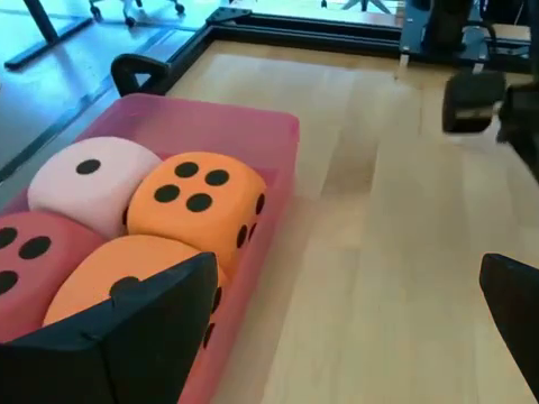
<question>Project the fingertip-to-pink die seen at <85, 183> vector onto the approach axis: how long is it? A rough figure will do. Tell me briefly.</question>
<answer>I'd say 15 centimetres.</answer>
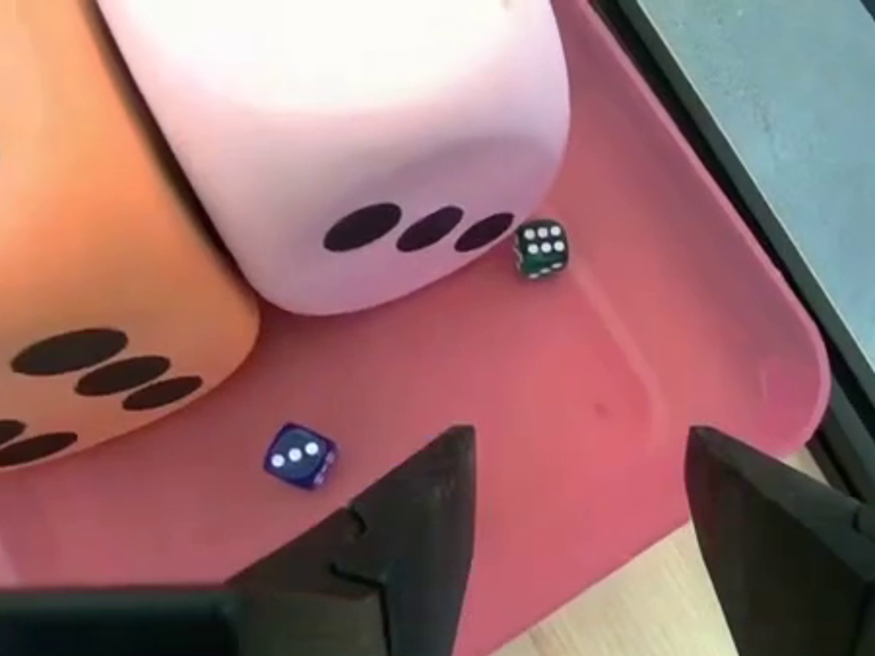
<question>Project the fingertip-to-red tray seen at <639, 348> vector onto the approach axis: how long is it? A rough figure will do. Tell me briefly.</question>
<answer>I'd say 8 centimetres.</answer>
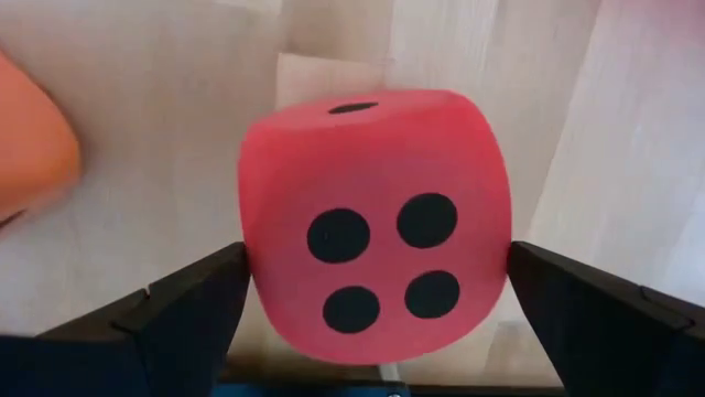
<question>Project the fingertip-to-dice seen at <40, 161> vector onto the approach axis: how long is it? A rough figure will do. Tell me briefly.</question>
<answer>I'd say 3 centimetres.</answer>
